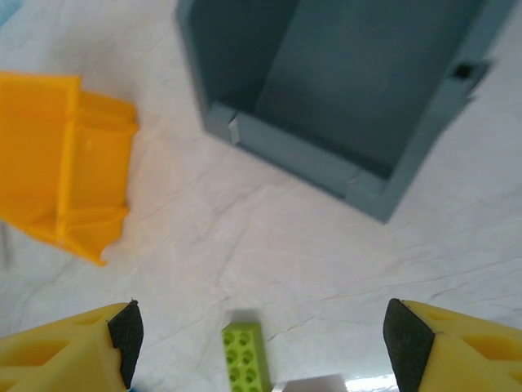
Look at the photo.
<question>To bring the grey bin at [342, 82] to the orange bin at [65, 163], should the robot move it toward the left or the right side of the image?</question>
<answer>left</answer>
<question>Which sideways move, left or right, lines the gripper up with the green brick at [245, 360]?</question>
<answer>left</answer>
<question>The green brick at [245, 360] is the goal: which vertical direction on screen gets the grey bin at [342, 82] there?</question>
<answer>down</answer>
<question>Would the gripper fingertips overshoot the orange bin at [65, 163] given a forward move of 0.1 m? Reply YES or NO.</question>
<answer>NO</answer>
